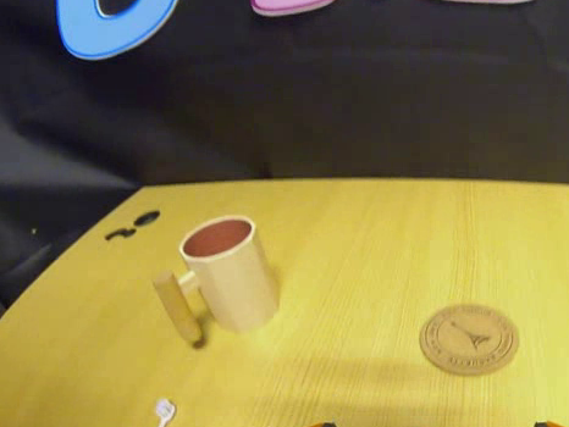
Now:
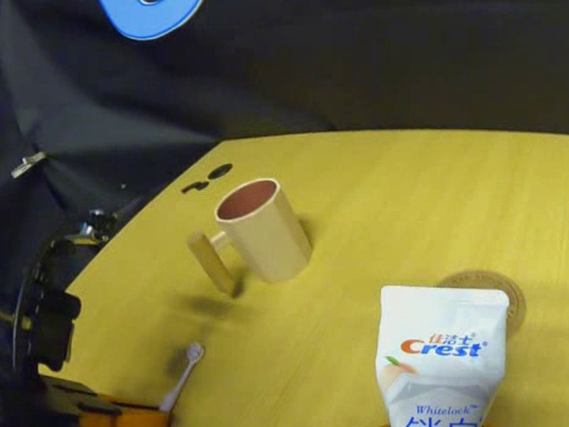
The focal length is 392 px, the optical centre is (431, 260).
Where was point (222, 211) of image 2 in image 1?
[190, 249]
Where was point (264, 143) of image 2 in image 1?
[192, 190]
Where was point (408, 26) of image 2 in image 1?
[370, 70]
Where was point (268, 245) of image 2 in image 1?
[240, 288]
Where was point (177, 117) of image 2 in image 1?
[98, 156]
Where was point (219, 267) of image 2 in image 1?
[184, 313]
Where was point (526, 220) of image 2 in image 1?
[490, 257]
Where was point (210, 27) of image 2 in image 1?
[165, 52]
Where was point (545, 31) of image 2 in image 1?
[498, 83]
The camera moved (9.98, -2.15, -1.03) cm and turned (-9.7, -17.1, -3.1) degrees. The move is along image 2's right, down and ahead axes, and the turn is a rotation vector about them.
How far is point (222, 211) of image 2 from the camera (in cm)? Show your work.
Match in image 1: (190, 249)
Lens distortion: too large to triangulate
Depth by eye ≈ 37.9 cm
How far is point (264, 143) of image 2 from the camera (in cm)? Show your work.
Match in image 1: (192, 190)
Lens distortion: too large to triangulate
Depth by eye ≈ 71.4 cm
